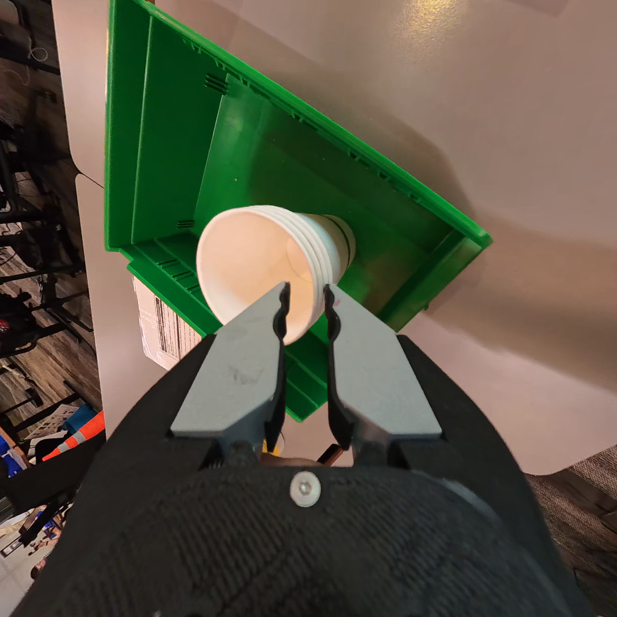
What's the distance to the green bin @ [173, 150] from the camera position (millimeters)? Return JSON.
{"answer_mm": 263}
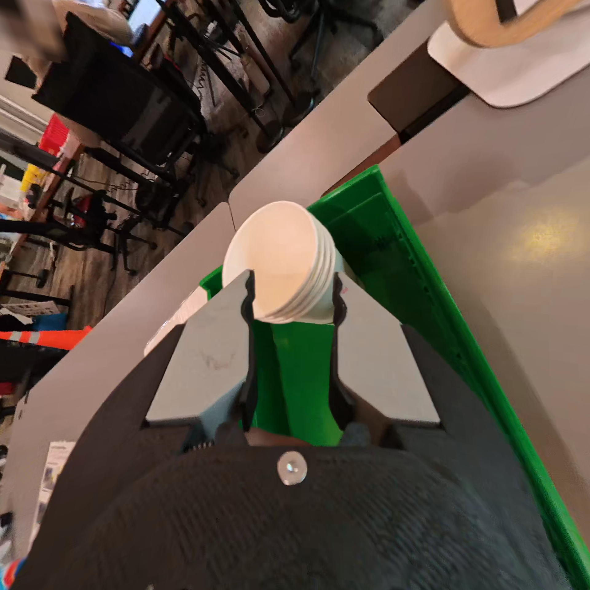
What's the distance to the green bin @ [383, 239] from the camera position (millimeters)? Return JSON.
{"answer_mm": 256}
